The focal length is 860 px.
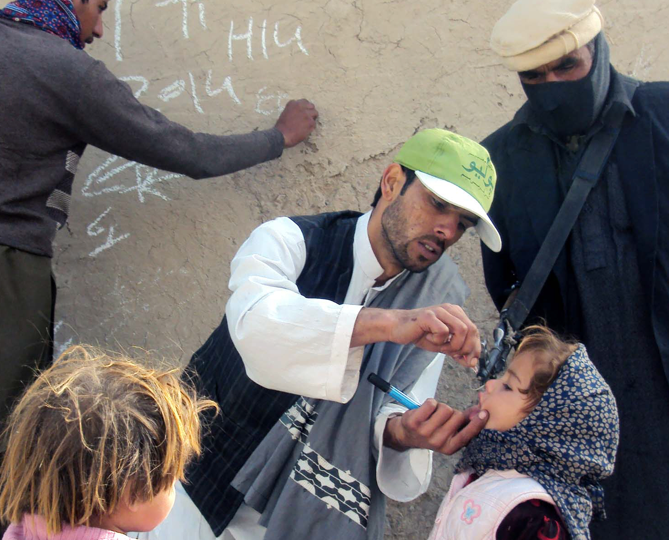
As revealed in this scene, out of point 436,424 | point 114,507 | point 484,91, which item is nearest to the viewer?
point 114,507

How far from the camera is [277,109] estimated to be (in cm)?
296

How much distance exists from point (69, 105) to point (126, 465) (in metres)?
1.14

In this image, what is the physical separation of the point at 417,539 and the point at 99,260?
1.45m

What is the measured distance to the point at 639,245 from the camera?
6.94ft

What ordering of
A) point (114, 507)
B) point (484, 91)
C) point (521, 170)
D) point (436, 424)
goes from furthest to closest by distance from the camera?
point (484, 91)
point (521, 170)
point (436, 424)
point (114, 507)

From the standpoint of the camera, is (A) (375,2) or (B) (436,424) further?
(A) (375,2)

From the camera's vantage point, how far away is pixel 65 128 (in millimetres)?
2260

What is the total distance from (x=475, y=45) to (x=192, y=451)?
1.76m

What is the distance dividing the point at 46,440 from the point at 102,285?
1.61 metres

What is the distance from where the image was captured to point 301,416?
205 cm

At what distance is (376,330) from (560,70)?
0.84 metres

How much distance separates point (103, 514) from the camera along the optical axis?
1.47 m

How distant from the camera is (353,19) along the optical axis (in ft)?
9.65

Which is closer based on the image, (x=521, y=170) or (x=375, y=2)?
(x=521, y=170)

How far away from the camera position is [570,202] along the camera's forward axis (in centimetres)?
215

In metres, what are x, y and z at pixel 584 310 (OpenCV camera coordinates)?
(0.62, 0.10, 2.16)

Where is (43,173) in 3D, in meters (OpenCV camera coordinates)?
(-0.77, -0.25, 2.24)

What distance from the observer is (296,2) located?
2.96 m

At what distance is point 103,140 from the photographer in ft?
7.55

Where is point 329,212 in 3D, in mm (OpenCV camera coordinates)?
(-14, -168, 2510)

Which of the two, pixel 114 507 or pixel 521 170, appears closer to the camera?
pixel 114 507

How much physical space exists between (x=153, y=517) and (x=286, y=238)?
80 centimetres
